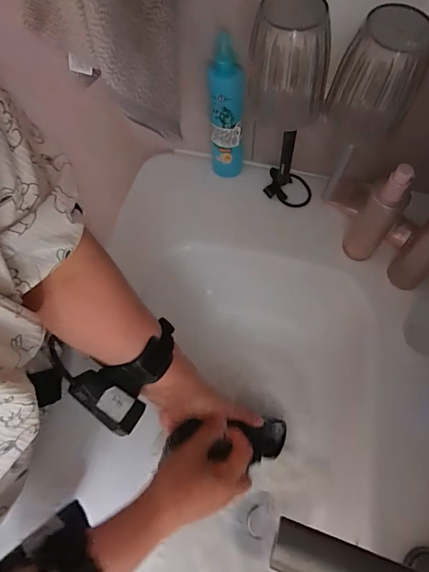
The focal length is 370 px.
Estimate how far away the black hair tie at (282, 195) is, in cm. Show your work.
Opposite edges: (266, 185), (310, 202)
True size ≈ 6.9 cm
Size in pixels = √((310 − 266)² + (202 − 185)²) = 47 px
Distance = focal length × true size ÷ size in pixels = 370 × 6.9 ÷ 47 = 54.3 cm
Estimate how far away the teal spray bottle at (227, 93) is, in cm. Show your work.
Opposite edges: (225, 29), (224, 177)
True size ≈ 19.6 cm
Size in pixels = √((225 − 224)² + (177 − 29)²) = 148 px
Distance = focal length × true size ÷ size in pixels = 370 × 19.6 ÷ 148 = 49.0 cm
